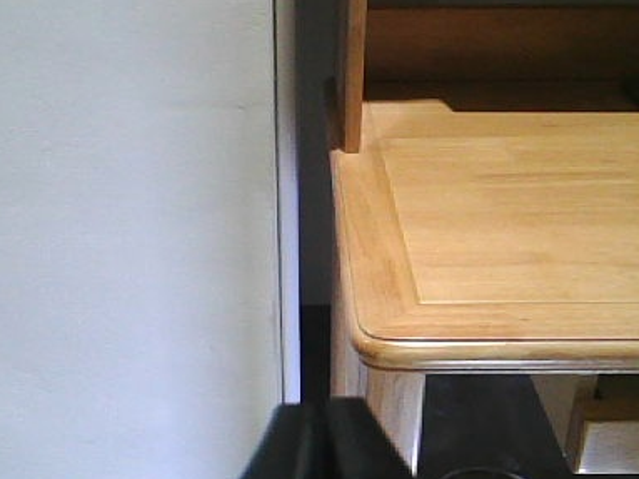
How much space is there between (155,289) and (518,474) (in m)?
0.857

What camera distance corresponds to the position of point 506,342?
0.487 metres

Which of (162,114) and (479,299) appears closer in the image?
(479,299)

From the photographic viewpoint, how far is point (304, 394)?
42.91 inches

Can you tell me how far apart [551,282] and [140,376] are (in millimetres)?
469

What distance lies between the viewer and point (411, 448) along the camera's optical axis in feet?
1.792

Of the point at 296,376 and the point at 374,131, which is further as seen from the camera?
the point at 296,376

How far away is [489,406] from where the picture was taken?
155.6 centimetres

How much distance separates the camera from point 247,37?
0.692 metres

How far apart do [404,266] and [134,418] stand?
1.440 feet

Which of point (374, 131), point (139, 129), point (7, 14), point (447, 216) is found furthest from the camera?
point (374, 131)

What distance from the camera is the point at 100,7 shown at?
2.231ft

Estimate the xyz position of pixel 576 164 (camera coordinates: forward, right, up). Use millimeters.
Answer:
(720, 222, 65)

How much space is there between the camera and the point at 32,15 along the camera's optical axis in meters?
0.682

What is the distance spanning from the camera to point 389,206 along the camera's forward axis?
649 millimetres

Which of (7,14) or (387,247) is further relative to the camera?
(7,14)

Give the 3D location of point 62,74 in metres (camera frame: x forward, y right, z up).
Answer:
(0.705, -0.218, 0.140)

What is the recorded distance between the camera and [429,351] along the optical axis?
484 mm

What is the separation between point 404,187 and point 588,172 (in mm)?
160

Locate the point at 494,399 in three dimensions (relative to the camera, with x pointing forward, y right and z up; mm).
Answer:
(1571, 333, -305)

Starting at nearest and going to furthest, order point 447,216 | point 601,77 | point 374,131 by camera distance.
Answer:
point 447,216 → point 374,131 → point 601,77

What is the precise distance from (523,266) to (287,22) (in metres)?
0.294

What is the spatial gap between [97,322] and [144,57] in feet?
0.906
